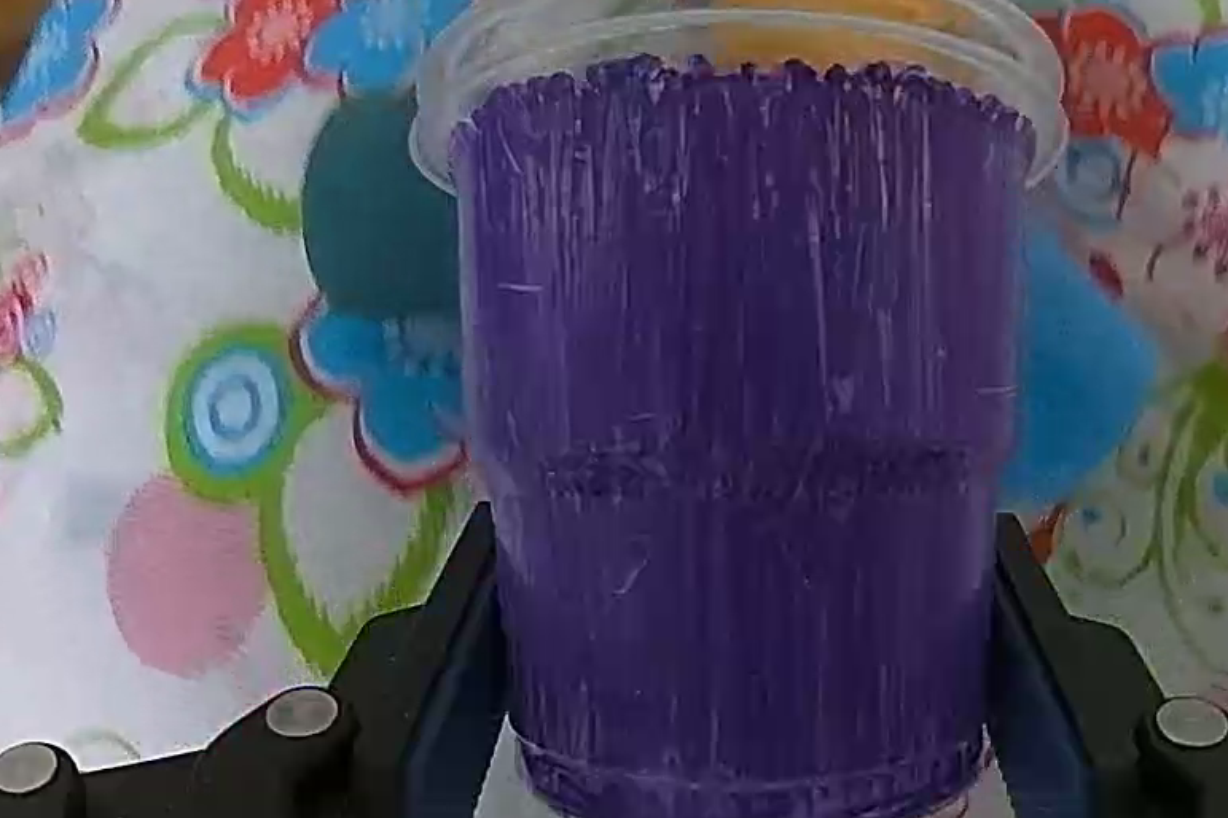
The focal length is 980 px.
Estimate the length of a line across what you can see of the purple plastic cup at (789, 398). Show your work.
Real size ≈ 5.6 cm
Edge pixels: (465, 398), (1013, 398)
Size in pixels = 1013 - 465 = 548 px
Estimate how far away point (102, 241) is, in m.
0.297
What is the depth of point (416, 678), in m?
0.083
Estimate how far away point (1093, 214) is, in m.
0.292
